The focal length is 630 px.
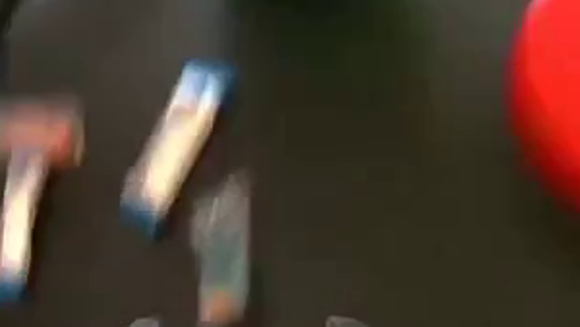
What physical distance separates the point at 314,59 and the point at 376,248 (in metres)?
0.115

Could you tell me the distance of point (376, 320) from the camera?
0.966 ft

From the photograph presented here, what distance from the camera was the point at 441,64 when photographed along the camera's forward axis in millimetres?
334

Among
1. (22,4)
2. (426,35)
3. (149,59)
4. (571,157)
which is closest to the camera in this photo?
(571,157)

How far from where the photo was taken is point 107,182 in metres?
0.380

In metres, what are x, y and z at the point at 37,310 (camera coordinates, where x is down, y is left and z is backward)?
(0.090, 0.156, -0.363)

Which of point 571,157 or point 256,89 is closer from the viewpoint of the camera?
point 571,157

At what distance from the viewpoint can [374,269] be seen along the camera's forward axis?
0.997 ft

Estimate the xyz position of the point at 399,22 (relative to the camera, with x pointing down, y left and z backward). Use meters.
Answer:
(-0.073, -0.055, -0.352)

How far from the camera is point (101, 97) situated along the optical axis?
1.340ft

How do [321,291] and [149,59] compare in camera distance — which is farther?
[149,59]

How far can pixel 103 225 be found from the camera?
1.211 feet

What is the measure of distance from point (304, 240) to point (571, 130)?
126 mm

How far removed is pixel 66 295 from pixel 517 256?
0.810 feet

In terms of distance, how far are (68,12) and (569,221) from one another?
351 mm

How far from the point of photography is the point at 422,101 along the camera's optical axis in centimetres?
33.0

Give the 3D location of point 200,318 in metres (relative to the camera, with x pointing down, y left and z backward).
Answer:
(0.082, 0.048, -0.324)

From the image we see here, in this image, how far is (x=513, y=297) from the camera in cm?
27.9

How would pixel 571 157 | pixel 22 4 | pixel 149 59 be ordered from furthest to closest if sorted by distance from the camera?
pixel 22 4
pixel 149 59
pixel 571 157

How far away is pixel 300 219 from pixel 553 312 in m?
0.122

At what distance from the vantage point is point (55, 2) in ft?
1.508

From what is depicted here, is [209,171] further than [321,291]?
Yes
